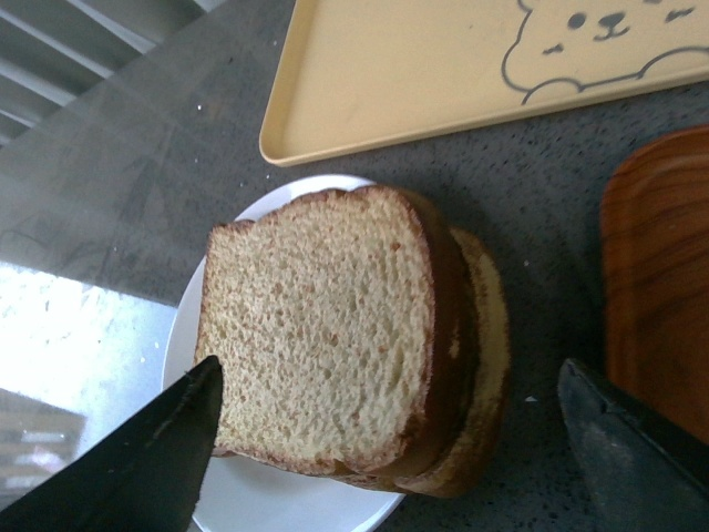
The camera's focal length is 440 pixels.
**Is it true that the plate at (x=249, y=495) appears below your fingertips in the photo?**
Yes.

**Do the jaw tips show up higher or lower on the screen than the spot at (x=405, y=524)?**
Higher.

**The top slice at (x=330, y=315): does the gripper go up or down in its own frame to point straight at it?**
Down.

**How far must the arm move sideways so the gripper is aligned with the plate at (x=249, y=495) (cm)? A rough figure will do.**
Left: 6 cm.

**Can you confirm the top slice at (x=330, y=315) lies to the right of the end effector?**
No.

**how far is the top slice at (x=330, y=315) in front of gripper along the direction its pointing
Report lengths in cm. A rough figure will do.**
About 6 cm.

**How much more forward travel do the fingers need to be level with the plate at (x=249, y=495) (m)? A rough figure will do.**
About 0.06 m.

